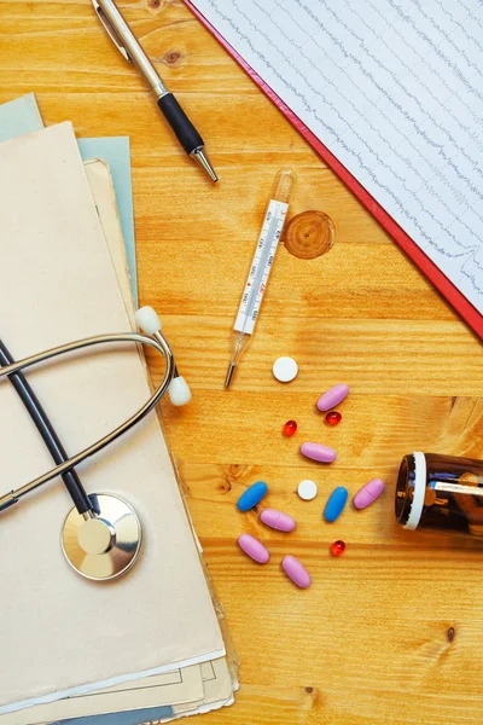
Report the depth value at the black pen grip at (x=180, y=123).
Roughly 0.613 m
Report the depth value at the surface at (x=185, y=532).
Roughly 0.604 m
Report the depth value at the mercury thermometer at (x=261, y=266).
Roughly 0.617 m
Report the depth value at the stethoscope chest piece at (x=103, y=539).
Roughly 0.589 m
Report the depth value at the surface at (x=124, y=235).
Roughly 0.623 m
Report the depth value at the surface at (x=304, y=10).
Roughly 0.624 m
